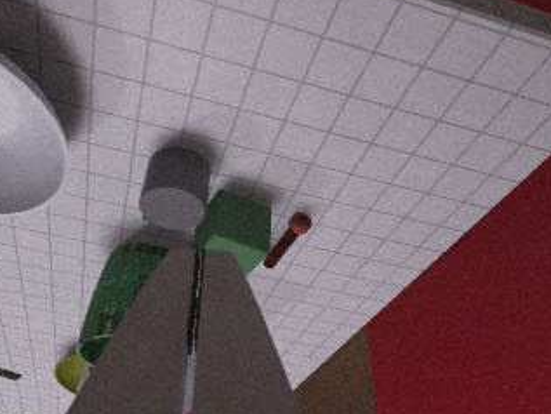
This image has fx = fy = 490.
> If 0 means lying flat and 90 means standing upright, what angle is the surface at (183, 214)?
0 deg.
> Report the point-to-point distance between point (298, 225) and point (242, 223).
1.7 inches.
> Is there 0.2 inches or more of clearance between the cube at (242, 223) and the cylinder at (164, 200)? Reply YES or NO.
YES.
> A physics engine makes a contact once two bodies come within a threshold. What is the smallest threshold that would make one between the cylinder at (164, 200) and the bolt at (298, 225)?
2.6 inches.
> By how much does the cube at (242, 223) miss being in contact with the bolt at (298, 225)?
0.6 inches.
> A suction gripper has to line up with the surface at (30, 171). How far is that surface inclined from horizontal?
46 deg.
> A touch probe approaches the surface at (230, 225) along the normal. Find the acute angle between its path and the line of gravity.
90 deg.
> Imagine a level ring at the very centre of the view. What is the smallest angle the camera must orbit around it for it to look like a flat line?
41 deg.
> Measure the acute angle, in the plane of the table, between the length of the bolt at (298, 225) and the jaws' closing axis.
71 deg.
